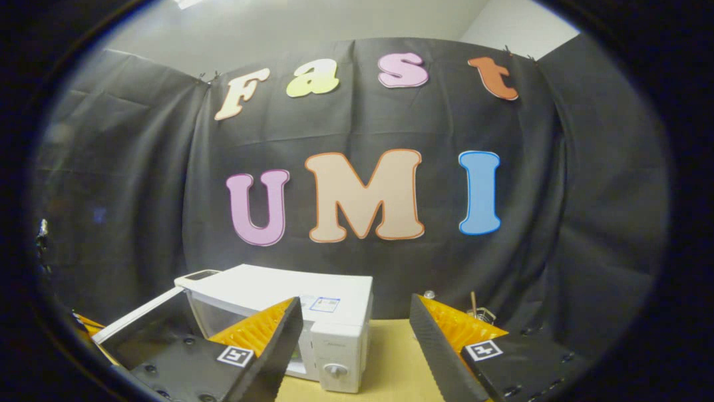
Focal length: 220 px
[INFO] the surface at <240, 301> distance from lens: 33.0 centimeters
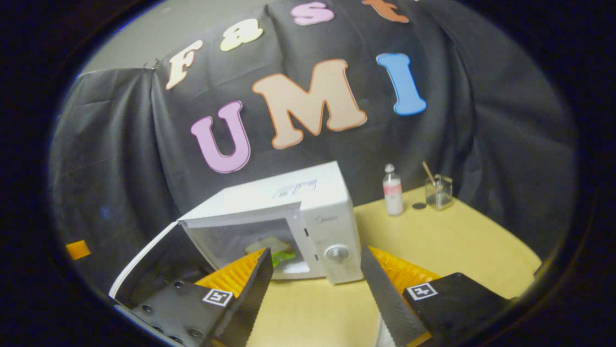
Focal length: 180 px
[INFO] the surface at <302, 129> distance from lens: 62.0 centimeters
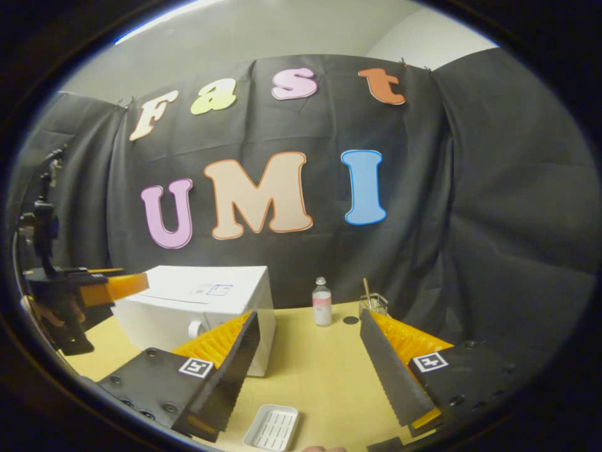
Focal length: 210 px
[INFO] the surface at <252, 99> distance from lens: 66.5 centimeters
